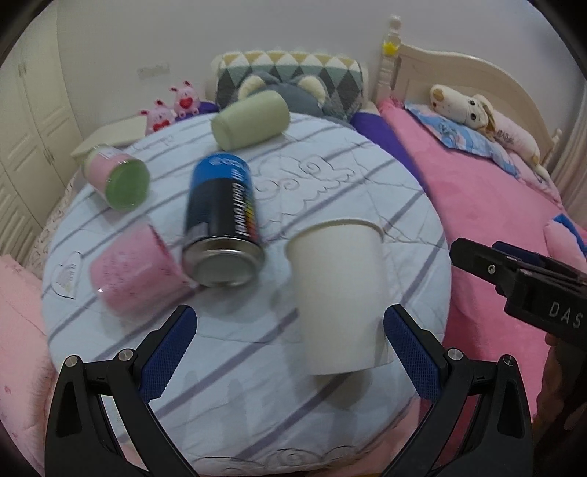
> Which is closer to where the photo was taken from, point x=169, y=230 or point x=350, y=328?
point x=350, y=328
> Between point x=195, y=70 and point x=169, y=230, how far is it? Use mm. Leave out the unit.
1213
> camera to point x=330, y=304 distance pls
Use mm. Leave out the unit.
117
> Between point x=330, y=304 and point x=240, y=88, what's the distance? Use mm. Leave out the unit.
957
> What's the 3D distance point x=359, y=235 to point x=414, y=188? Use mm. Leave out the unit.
207
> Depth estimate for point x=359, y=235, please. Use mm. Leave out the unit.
128
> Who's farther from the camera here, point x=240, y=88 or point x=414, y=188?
point x=240, y=88
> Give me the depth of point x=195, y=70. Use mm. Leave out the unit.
897
